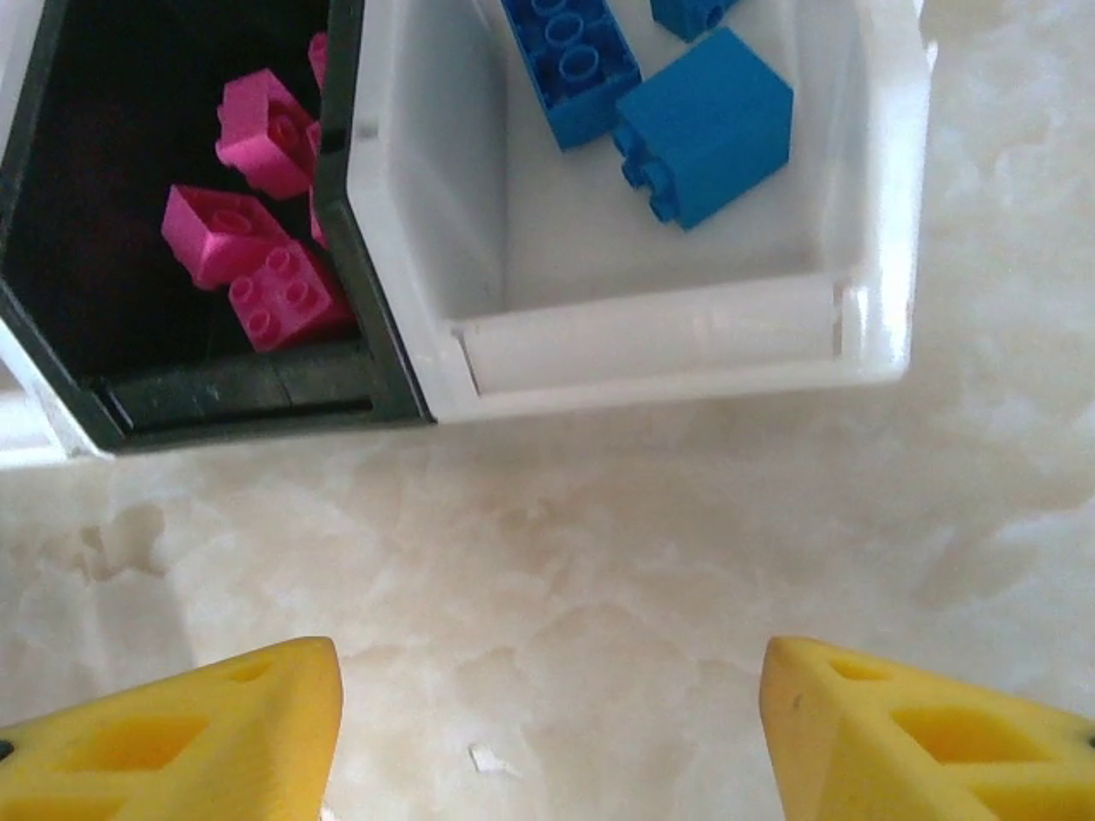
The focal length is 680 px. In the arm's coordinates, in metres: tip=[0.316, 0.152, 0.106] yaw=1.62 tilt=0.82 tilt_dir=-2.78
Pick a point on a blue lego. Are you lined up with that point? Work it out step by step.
Blue lego: pixel (702, 132)
Spot straight below the gripper: (665, 655)
Offset right in the picture: about 0.025 m
Offset up in the picture: about 0.134 m
Picture right, in the arm's axes = (cos(yaw), sin(yaw)) = (cos(1.62), sin(1.62)) = (-0.049, 0.999)
Picture up, in the arm's axes = (-sin(yaw), cos(yaw)) = (-0.999, -0.049)
Move = offset right * picture right + offset up * picture up = 0.025 * (-0.049, 0.999) + 0.134 * (-0.999, -0.049) = (-0.135, 0.018) m
Goal = tip + move = (0.316, 0.152) + (-0.135, 0.018) = (0.181, 0.170) m
Length of the move = sqrt((-0.135)^2 + 0.018^2) = 0.136 m
Lined up (within 0.02 m)? 0.136 >= 0.02, so no
